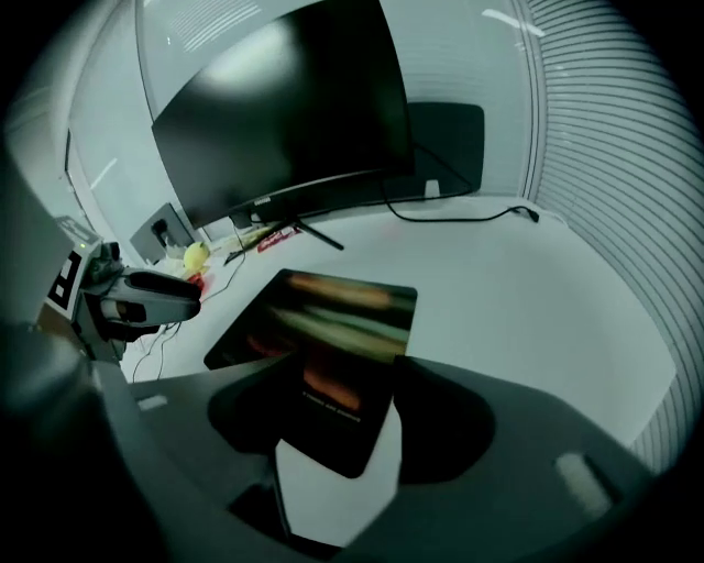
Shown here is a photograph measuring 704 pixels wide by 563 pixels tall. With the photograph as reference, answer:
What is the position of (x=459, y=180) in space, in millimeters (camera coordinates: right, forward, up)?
(262, 328, 238)

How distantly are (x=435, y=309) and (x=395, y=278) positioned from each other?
2.60 inches

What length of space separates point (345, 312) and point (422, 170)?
368 mm

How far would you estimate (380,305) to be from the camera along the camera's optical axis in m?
0.187

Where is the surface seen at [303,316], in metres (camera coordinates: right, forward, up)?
(-0.060, 0.201, -0.047)

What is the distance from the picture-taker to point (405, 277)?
0.691 ft

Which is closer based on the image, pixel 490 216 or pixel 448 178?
pixel 490 216

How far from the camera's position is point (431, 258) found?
8.83 inches

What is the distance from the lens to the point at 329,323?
0.604 feet

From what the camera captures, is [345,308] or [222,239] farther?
[222,239]

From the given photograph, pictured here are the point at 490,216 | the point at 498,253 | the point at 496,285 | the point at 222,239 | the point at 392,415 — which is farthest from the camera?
the point at 222,239

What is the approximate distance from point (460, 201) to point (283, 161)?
404 mm

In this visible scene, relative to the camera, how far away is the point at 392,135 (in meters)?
0.197

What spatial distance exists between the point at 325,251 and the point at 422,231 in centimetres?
18.4

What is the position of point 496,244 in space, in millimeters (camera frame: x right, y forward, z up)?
(232, 213, 54)

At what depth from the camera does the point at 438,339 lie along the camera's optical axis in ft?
0.465

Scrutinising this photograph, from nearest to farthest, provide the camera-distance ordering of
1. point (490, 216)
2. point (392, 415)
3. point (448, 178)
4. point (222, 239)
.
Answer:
point (392, 415)
point (490, 216)
point (448, 178)
point (222, 239)

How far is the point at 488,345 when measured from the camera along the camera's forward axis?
121mm

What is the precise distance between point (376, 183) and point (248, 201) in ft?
0.982

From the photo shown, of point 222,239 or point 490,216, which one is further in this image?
point 222,239

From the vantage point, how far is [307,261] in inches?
11.58

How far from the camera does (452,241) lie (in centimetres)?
24.3
